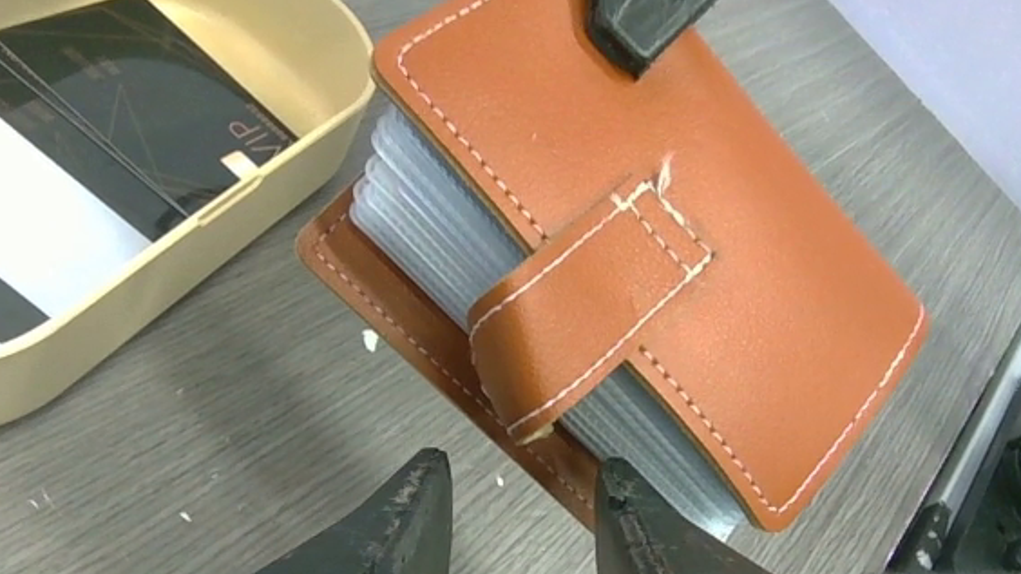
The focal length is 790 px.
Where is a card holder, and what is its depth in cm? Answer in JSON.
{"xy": [701, 277], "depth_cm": 13.0}
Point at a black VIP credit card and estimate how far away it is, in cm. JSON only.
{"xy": [120, 69], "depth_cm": 24.6}
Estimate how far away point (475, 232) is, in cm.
12.8
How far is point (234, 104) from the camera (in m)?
0.261
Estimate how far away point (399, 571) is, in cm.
8.9
